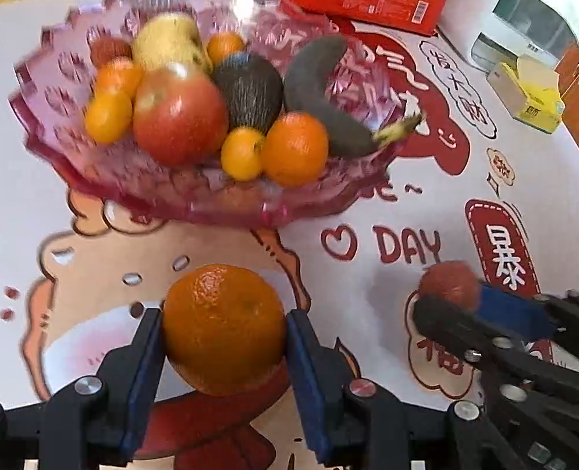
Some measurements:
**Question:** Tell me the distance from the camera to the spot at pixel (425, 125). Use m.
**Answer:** 0.374

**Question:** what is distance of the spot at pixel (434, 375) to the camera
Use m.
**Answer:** 0.231

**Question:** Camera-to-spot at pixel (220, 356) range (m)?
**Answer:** 0.094

